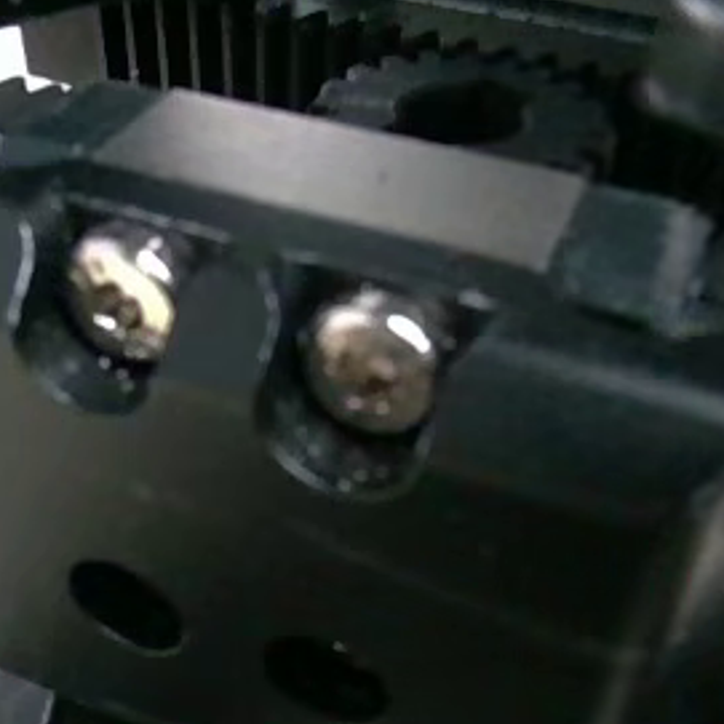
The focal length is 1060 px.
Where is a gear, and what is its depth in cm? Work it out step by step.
Location: (500, 105)
Edges: (351, 72), (612, 128)
Apparent size = √((612 − 351)² + (128 − 72)²) = 267 px
Physical size ≈ 1.5 cm
Distance = focal length × physical size / apparent size = 1060 × 1.5 / 267 = 6.0 cm
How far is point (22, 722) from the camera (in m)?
0.07
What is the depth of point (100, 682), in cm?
6.1
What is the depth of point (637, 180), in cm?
6.0
